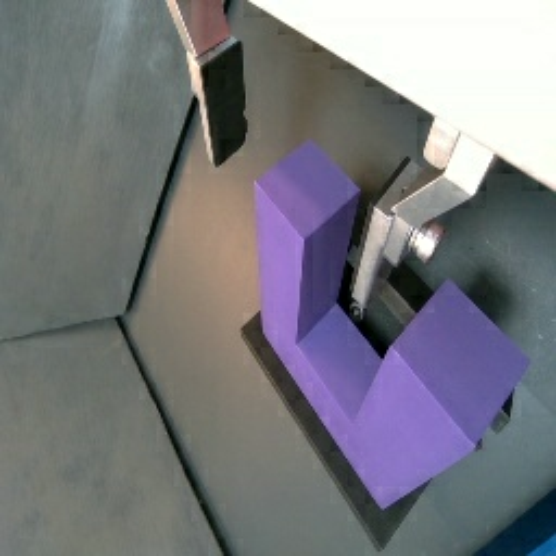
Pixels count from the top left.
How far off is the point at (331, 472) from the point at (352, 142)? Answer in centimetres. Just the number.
14.5
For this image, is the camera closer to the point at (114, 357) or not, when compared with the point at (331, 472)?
No.
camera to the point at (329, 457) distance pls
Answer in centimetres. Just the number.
18.5
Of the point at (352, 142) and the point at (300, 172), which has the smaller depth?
point at (300, 172)
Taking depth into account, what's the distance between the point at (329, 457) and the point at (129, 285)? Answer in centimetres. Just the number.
25.1
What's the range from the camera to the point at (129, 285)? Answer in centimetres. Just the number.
34.8
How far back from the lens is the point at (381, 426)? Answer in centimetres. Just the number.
13.3
